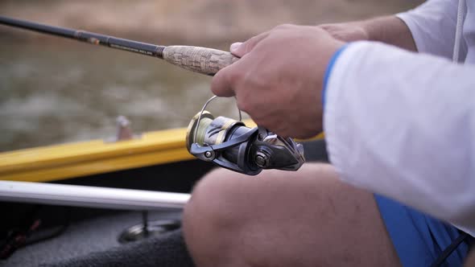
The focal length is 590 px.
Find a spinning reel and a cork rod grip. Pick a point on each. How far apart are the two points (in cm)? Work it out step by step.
Spinning reel: pixel (241, 145), depth ≈ 55.4 cm
Cork rod grip: pixel (198, 59), depth ≈ 61.2 cm
Gap in the image plane ≈ 9.8 cm
Depth gap = 61.2 - 55.4 = 5.8 cm
Total distance = sqrt(gap in the image plane^2 + depth gap^2) = sqrt(9.8^2 + 5.8^2) = 11.4 cm
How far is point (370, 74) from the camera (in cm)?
44.1
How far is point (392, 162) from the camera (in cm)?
43.0
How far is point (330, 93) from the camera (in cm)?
44.9
